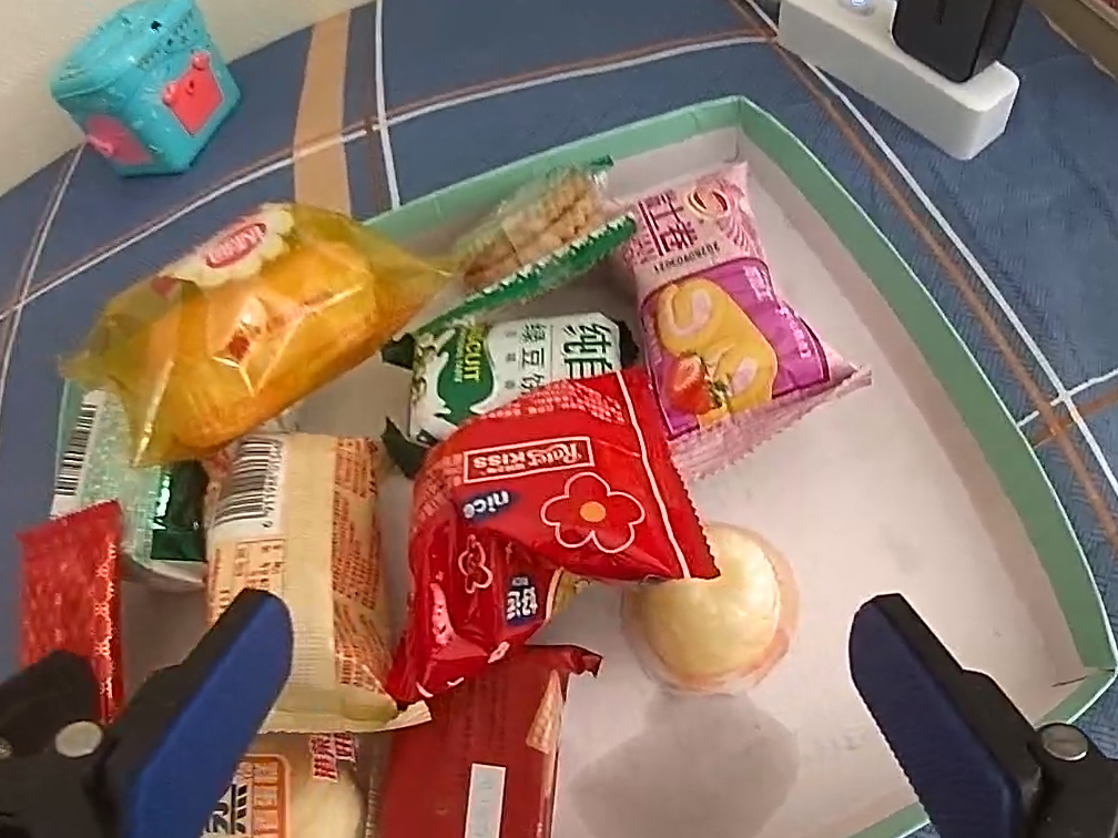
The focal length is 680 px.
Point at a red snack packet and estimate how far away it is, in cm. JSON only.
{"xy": [555, 484], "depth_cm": 14.1}
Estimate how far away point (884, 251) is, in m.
0.196
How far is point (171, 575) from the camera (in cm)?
17.2
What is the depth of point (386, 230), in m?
0.237
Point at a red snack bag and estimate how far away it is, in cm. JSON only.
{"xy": [469, 779], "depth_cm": 14.3}
